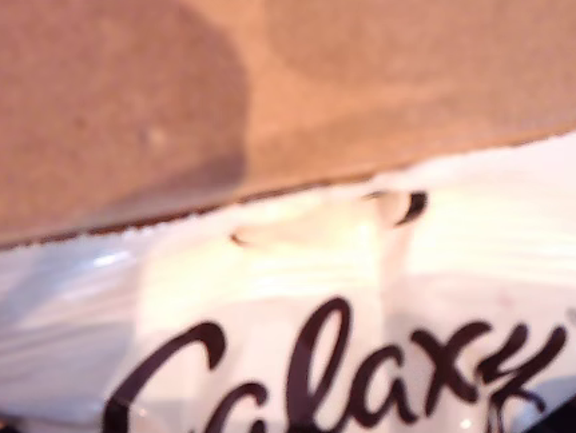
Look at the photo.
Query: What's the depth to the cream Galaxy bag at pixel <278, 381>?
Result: 7.6 cm
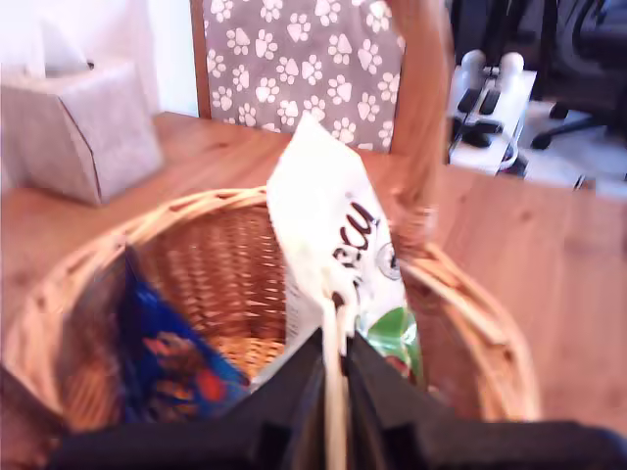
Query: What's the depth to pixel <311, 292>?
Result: 12.3 cm
